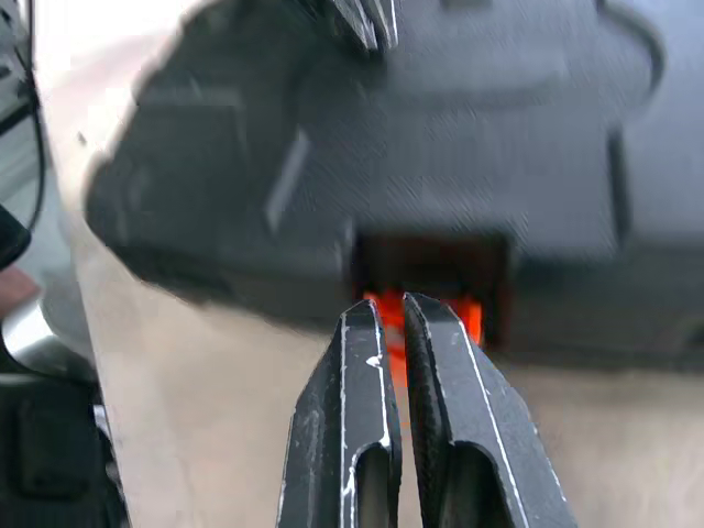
Question: Please identify which of the point at (84, 144) and the point at (666, 386) is nearest the camera.
[A] the point at (84, 144)
[B] the point at (666, 386)
Answer: B

Question: Let me know the depth of the small orange latch @ (474, 318).
[A] 10.6 cm
[B] 17.5 cm
[C] 6.4 cm
[D] 3.9 cm
Answer: A

Question: The point at (563, 169) is how far from the camera?
[A] 9.8 cm
[B] 5.4 cm
[C] 17.5 cm
Answer: A

Question: Estimate depth: the point at (105, 363).
[A] 49.6 cm
[B] 18.0 cm
[C] 35.4 cm
[D] 25.2 cm
Answer: B

Question: Is the point at (608, 79) nearer the camera than the point at (117, 463), or is it the reverse?
[A] the point at (117, 463)
[B] the point at (608, 79)
Answer: B

Question: Work out how far the point at (535, 25) is from the camera's viewpoint.
[A] 11.9 cm
[B] 5.4 cm
Answer: A

Question: How far do you reckon the small orange latch @ (474, 318) is from the point at (666, 386)?
[A] 2.9 cm
[B] 6.3 cm
Answer: B

